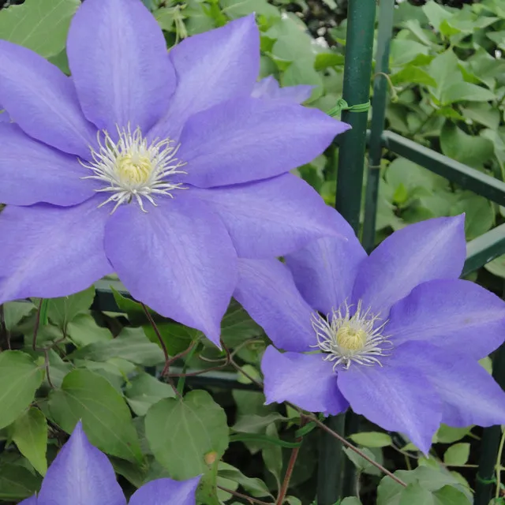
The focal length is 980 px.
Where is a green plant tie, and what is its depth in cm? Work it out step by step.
Location: (348, 107)
Edges: (328, 110), (369, 106)
Span in pixels = √((369 - 328)² + (110 - 106)²) = 41 px
Actual span ≈ 1.9 cm
Distance = focal length · actual span / span in pixels = 980 · 1.9 / 41 = 45.4 cm
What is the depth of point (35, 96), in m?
0.393
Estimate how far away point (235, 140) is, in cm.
39.4
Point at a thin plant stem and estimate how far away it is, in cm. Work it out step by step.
Location: (355, 449)
Edges: (302, 413), (406, 486)
Span in pixels = √((406 - 302)² + (486 - 413)²) = 127 px
Actual span ≈ 6.2 cm
Distance = focal length · actual span / span in pixels = 980 · 6.2 / 127 = 47.8 cm
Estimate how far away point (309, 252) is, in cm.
45.0
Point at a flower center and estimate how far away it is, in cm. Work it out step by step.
Location: (134, 167)
Edges: (80, 162), (185, 173)
Span in pixels = √((185 - 80)² + (173 - 162)²) = 106 px
Actual span ≈ 4.3 cm
Distance = focal length · actual span / span in pixels = 980 · 4.3 / 106 = 39.8 cm
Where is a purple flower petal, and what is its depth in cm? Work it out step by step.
Location: (253, 140)
Edges: (177, 155), (346, 125)
Span in pixels = √((346 - 177)² + (155 - 125)²) = 172 px
Actual span ≈ 6.9 cm
Distance = focal length · actual span / span in pixels = 980 · 6.9 / 172 = 39.3 cm
